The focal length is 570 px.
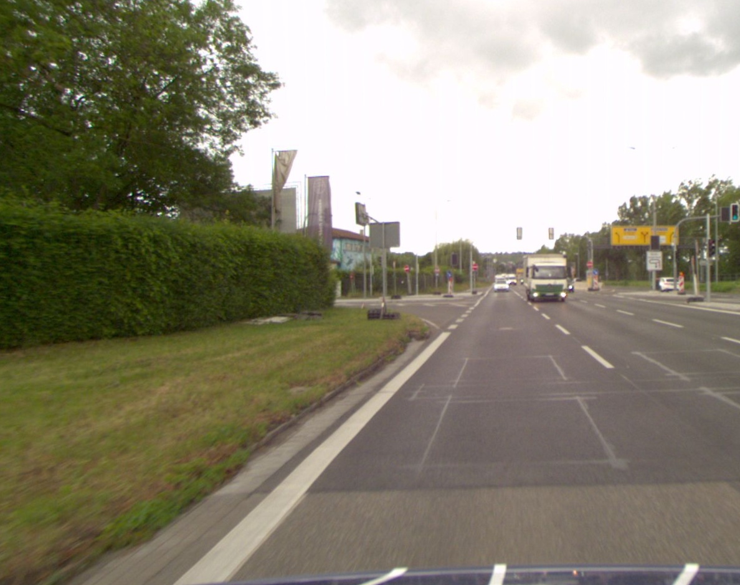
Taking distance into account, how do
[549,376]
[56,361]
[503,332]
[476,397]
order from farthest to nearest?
[503,332], [56,361], [549,376], [476,397]

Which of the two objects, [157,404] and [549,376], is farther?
[549,376]

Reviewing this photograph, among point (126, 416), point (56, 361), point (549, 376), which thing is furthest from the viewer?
point (56, 361)

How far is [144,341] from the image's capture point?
49.7 ft

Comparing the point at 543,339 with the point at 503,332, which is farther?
the point at 503,332

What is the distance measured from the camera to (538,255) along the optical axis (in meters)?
37.0

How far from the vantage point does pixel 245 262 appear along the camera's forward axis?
19.4 metres

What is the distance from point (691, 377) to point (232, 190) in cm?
2793

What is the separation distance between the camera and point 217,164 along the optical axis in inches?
1355

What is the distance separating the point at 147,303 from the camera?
1499cm

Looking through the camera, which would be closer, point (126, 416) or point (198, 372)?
point (126, 416)

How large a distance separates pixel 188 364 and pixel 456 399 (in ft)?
17.0

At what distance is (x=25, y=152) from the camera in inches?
665

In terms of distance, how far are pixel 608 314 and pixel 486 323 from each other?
588cm

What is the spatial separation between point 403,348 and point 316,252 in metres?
12.4

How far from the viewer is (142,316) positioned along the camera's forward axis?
14664 millimetres

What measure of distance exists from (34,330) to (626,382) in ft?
35.7

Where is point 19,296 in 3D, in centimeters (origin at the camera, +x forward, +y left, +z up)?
(1201, 600, -6)

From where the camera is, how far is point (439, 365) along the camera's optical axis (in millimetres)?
11148

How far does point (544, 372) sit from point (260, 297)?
1314cm

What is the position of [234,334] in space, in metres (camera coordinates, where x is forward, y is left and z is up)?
(16.86, 3.40, -1.14)

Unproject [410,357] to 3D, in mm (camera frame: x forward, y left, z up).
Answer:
(12677, -1042, -1443)

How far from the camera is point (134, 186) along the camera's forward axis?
3045cm
